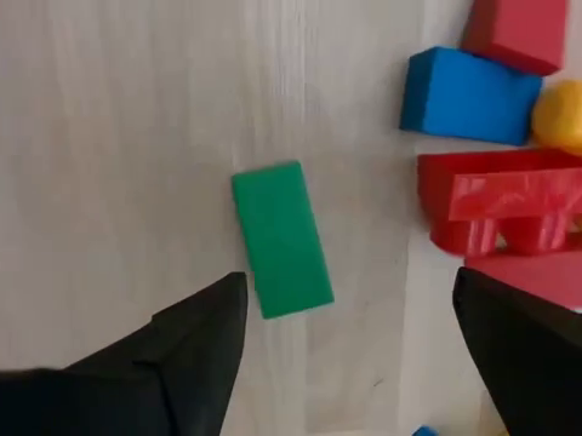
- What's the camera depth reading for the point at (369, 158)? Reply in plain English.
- The depth is 16.7 centimeters.
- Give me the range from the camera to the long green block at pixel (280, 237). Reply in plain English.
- Its depth is about 15.3 centimeters.
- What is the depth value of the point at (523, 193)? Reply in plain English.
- About 14.2 centimeters.
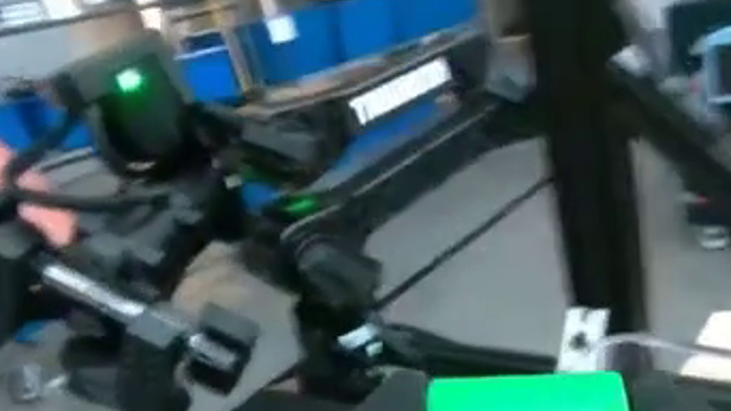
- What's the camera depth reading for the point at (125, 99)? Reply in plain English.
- The depth is 42.8 centimeters.
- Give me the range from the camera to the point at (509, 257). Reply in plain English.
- Its depth is about 269.8 centimeters.
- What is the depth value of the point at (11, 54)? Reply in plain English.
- About 282.4 centimeters.
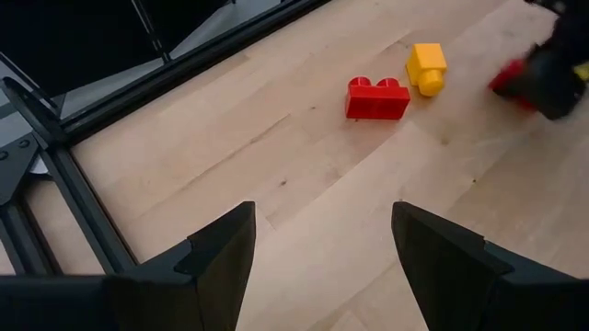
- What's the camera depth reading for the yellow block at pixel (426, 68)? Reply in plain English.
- The depth is 33.5 centimeters.
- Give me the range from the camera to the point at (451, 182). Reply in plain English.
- Its depth is about 31.1 centimeters.
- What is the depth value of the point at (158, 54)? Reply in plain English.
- About 138.7 centimeters.
